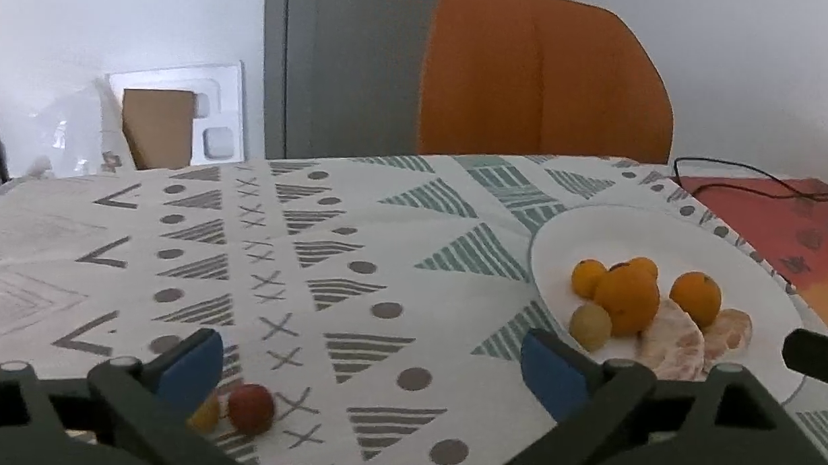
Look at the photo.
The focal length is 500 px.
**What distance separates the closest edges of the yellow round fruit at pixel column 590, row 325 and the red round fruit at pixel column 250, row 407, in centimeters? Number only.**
16.5

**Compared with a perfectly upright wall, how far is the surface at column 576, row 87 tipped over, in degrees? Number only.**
20

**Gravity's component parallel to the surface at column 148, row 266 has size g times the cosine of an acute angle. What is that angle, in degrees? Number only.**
90

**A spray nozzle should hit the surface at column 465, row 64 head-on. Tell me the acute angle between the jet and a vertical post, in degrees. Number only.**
62

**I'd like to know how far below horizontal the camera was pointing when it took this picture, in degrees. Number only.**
32

